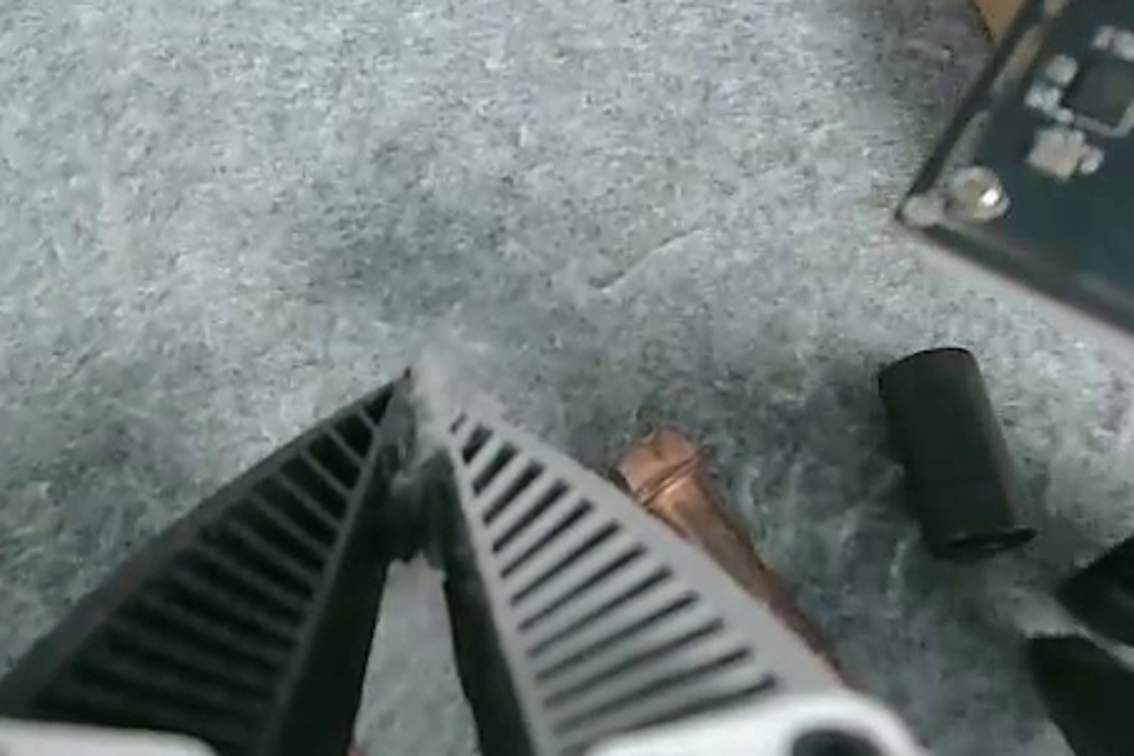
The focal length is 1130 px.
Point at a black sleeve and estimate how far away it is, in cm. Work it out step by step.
Location: (955, 446)
Endpoints: (918, 354), (984, 554)
Size in the image = √((984 − 918)² + (554 − 354)²) = 211 px
Real size ≈ 3.6 cm
Distance from the camera = focal length × real size / size in the image = 1130 × 3.6 / 211 = 19.3 cm
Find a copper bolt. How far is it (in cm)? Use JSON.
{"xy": [707, 509], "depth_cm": 19.6}
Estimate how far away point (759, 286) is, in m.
0.228
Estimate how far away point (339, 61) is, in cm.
26.3
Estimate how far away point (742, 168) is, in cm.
24.3
